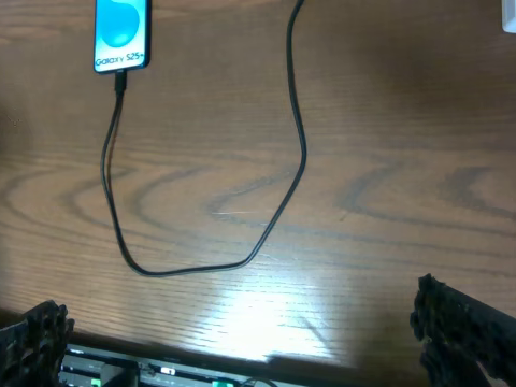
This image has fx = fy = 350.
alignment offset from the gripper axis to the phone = left 13cm, up 7cm
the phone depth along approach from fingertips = 38cm
